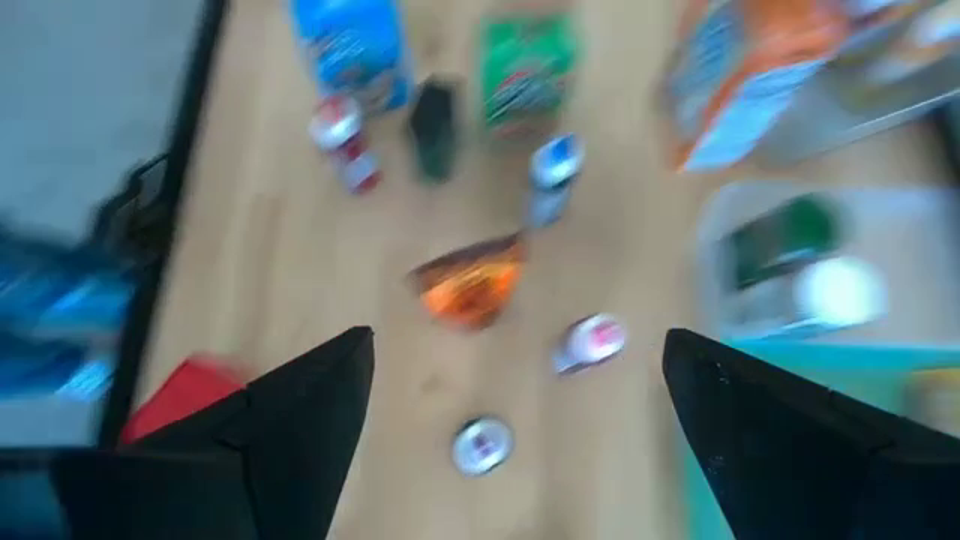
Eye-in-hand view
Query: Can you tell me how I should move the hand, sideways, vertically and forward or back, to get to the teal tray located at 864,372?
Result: 31.1 centimeters to the right / 16.8 centimeters down / 24.9 centimeters forward.
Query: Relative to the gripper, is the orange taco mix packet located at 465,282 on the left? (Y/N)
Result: Y.
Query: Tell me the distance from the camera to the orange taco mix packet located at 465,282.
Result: ~34.2 centimeters.
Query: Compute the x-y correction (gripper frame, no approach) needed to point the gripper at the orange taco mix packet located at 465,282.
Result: 2.0 centimeters to the left / 7.5 centimeters down.
